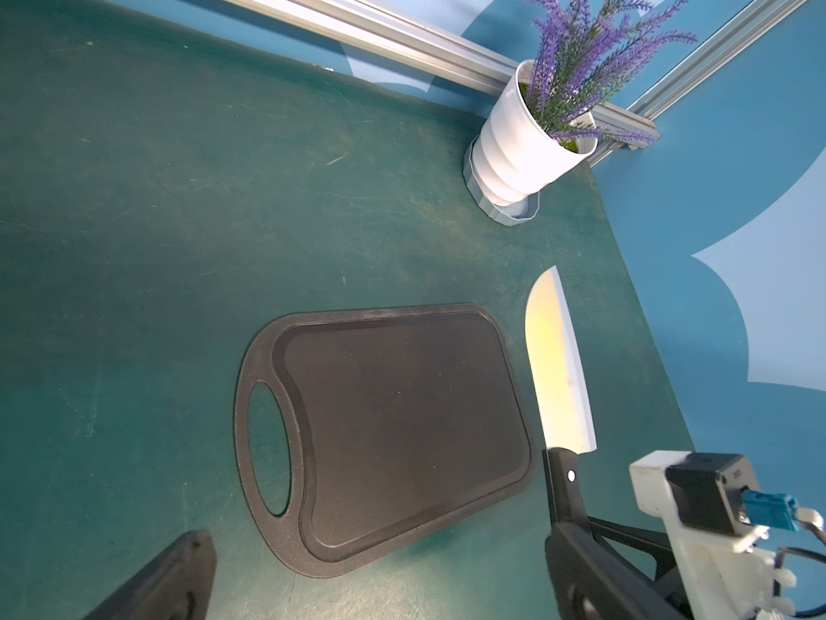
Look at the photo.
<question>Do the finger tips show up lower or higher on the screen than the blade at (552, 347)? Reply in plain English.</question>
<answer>The finger tips are lower in the photo.</answer>
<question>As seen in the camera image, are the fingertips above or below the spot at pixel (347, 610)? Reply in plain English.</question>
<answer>The fingertips appear above the spot at pixel (347, 610) in the camera image.</answer>
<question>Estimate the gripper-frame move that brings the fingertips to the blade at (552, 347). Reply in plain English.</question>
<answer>It's 13.9 cm to the right, 5.3 cm down and 18.4 cm forward.</answer>
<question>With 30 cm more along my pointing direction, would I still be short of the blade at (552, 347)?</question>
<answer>No</answer>
